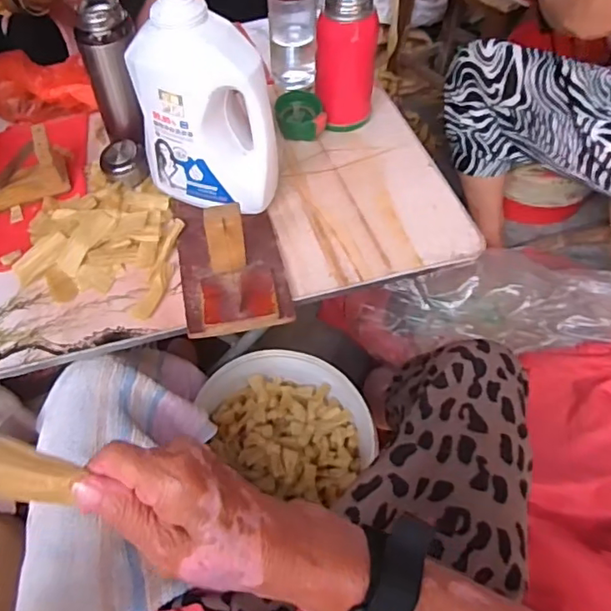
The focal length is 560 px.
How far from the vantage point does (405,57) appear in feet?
4.922

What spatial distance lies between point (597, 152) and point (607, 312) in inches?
10.46

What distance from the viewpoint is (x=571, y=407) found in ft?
3.012

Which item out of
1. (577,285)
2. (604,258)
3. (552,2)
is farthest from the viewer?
(604,258)

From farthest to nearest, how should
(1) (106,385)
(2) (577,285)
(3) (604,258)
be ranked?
(3) (604,258)
(2) (577,285)
(1) (106,385)

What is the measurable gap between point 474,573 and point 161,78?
1.764 feet

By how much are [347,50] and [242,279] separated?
335 millimetres

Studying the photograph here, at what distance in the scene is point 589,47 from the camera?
1.222m

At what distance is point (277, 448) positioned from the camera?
0.824 metres

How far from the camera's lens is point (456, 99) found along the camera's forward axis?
109.3 centimetres

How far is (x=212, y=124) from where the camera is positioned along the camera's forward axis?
59.1cm

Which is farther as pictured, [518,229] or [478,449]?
[518,229]

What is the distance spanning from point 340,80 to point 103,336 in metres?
0.451

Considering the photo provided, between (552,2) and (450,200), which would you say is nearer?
(450,200)

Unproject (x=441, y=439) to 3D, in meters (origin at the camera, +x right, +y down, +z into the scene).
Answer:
(0.128, 0.128, 0.585)

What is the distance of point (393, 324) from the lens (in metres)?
1.094

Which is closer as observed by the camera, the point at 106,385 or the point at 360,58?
the point at 106,385

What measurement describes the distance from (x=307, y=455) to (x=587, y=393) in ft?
1.411

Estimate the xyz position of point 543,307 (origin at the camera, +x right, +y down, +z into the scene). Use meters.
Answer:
(0.383, -0.002, 0.993)

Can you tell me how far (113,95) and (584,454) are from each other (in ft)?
2.670

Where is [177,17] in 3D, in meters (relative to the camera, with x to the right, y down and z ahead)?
(-0.123, -0.278, 0.512)

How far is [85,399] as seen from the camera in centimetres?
60.3

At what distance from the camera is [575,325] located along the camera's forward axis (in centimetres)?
96.3
